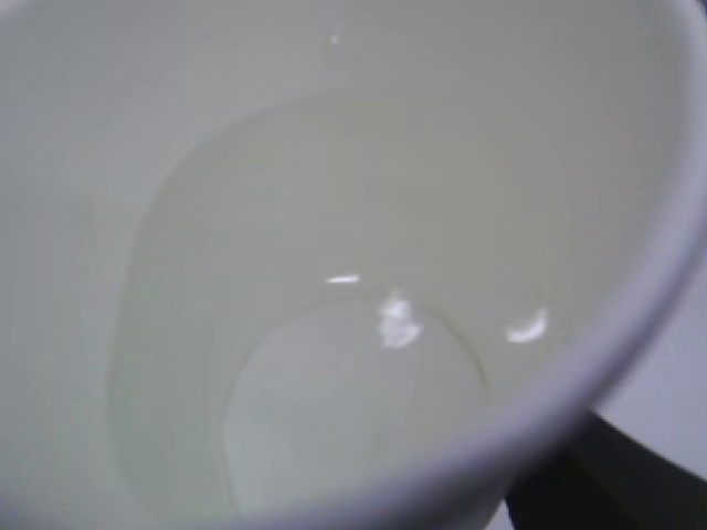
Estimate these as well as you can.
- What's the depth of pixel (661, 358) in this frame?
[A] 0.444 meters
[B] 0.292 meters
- [B] 0.292 meters
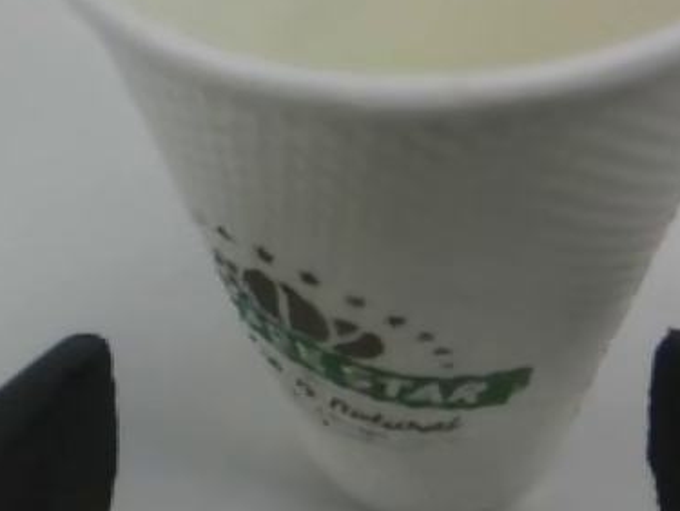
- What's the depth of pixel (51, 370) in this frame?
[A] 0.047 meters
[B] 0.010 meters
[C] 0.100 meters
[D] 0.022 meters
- [C] 0.100 meters
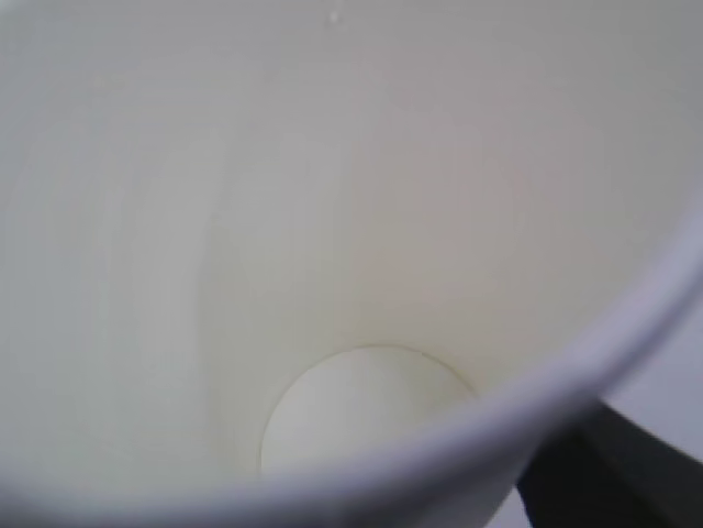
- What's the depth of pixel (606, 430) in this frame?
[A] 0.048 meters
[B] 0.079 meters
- [B] 0.079 meters
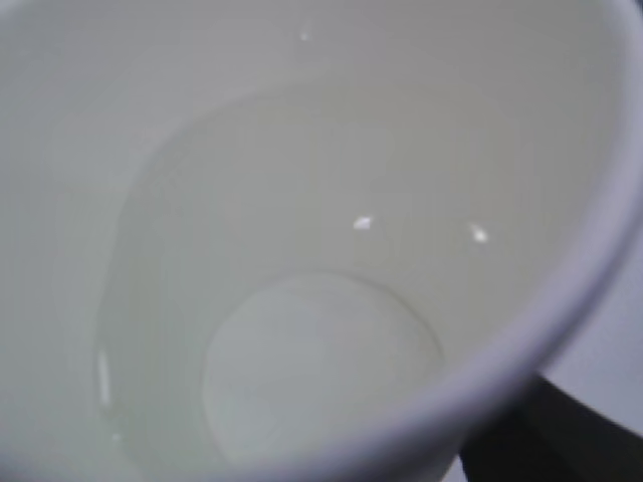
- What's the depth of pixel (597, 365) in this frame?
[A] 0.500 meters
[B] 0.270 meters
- [B] 0.270 meters
